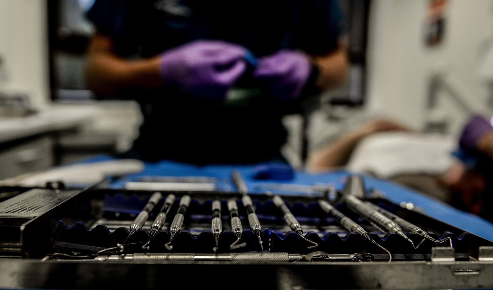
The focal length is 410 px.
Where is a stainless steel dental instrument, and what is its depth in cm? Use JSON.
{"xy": [240, 256], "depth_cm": 24.2}
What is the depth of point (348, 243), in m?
0.259
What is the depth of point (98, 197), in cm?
33.8
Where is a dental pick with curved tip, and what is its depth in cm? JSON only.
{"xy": [349, 223], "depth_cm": 28.6}
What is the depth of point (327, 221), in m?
0.333
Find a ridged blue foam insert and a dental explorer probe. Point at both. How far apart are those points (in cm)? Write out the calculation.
Ridged blue foam insert: at (227, 238), depth ≈ 25.5 cm
Dental explorer probe: at (408, 226), depth ≈ 28.0 cm
Gap in the image plane ≈ 12.3 cm
Depth gap = 28.0 - 25.5 = 2.5 cm
Distance = √(gap in the image plane² + depth gap²) = √(12.3² + 2.5²) = 12.6 cm
